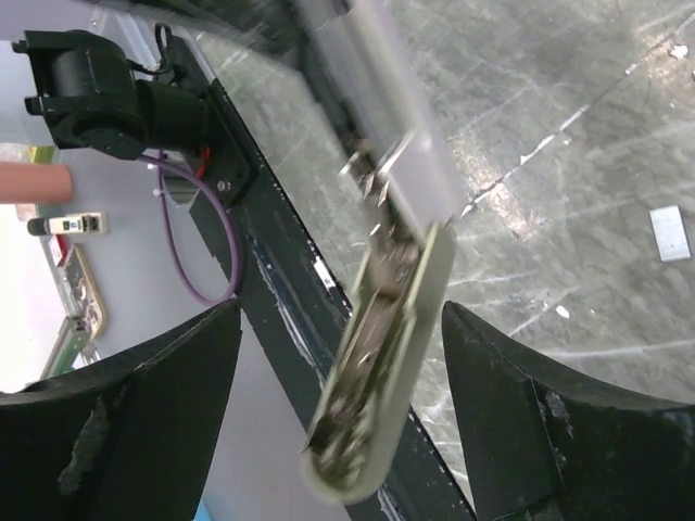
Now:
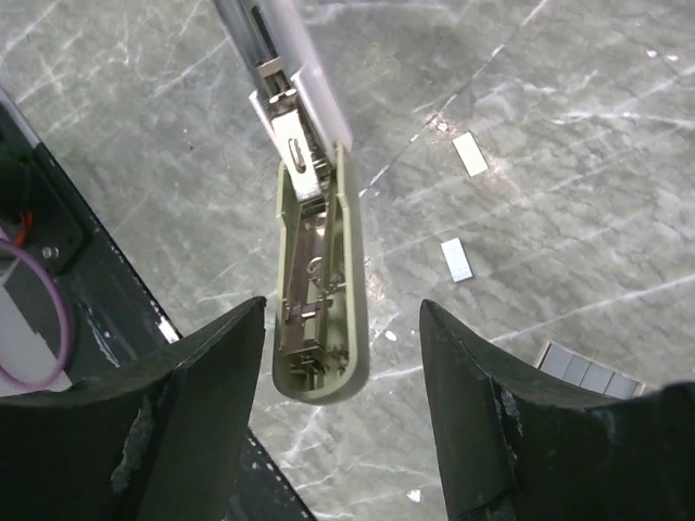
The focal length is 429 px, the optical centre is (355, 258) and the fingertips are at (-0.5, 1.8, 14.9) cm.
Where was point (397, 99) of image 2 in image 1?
[615, 14]
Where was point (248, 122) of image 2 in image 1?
[414, 51]
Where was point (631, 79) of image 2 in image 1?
out of view
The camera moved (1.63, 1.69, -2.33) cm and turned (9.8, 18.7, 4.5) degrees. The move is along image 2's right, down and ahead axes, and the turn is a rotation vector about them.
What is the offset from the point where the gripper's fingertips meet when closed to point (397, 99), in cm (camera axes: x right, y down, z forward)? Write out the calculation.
Match in image 1: (615, 14)
Lens distortion: small
Corrected for the turn = (615, 14) rotated by (-9.8, -18.7, -4.5) degrees = (426, 114)
Parallax in x = 426 - 397 = 29 px
Pixels from centre = 426 - 355 = 71 px
Depth = (focal length × move right - pixels from centre × move ahead) / parallax = (429 × 1.63 - 71 × (-2.33)) / 29 = (699.27 - (-165.43)) / 29 = 864.7 / 29 = 29.8 cm
Right of the camera = (x - centre x) × depth / focal length = (397 - 355) × 29.8 / 429 = 2.9 cm
Down from the camera = (y - centre y) × depth / focal length = (99 - 258) × 29.8 / 429 = -11.0 cm
Offset = (right, down, depth) - fingertips = (2.9, -11.0, 29.8) - (-0.5, 1.8, 14.9) = (3.4, -12.8, 14.9) cm
Between the fingers? no
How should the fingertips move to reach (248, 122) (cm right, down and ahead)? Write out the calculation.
Match in image 1: (414, 51)
Lens distortion: small
Corrected for the turn = (414, 51) rotated by (-9.8, -18.7, -4.5) degrees = (260, 135)
Parallax in y = 135 - 122 = 13 px
Pixels from centre = 135 - 258 = -123 px
Depth = (focal length × move down - pixels from centre × move ahead) / parallax = (429 × 1.69 - (-123) × (-2.33)) / 13 = (725.01 - 286.59) / 13 = 438.42 / 13 = 33.7 cm
Right of the camera ≈ -8.5 cm
Down from the camera ≈ -10.8 cm
Offset = (right, down, depth) - fingertips = (-8.5, -10.8, 33.7) - (-0.5, 1.8, 14.9) = (-8.0, -12.6, 18.8) cm
Between the fingers? no
